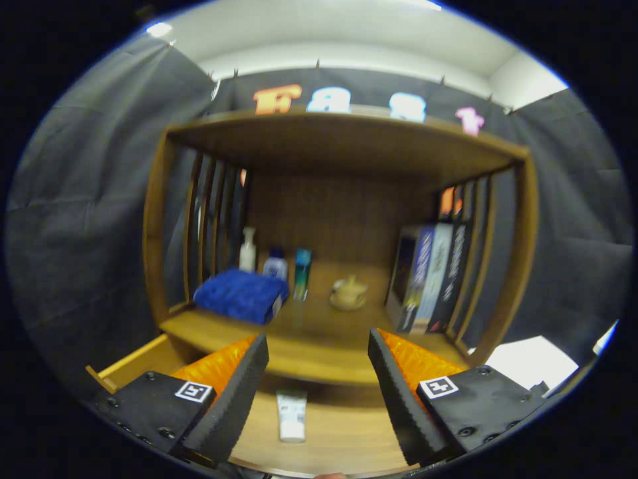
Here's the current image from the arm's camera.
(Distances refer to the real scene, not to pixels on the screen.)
Point x=231, y=196 and point x=210, y=238 are 148 millimeters apart.
Point x=292, y=352 is at a depth of 306 millimeters.
The estimated depth of point x=210, y=238 from the camera is 516 millimeters.
